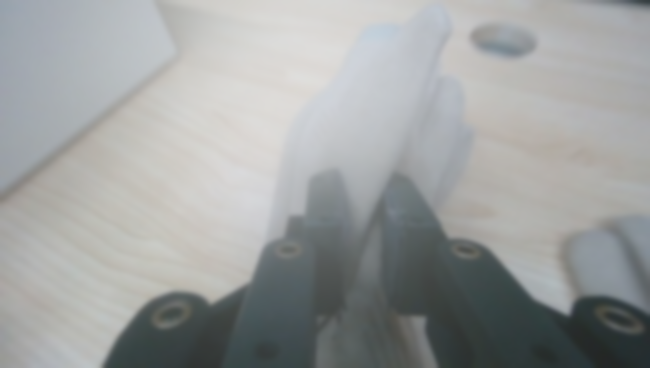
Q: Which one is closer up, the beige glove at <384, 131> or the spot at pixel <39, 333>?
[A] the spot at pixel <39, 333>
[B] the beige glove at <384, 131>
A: B
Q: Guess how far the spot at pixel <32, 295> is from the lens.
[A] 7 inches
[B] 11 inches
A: A
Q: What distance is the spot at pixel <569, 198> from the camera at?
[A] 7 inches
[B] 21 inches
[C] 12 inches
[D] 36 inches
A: A
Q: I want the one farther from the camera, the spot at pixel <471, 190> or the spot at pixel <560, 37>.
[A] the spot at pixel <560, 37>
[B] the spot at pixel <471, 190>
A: A
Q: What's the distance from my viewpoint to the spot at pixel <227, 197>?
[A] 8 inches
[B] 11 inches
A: A
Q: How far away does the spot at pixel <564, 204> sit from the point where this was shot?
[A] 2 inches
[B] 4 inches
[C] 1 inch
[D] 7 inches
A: D
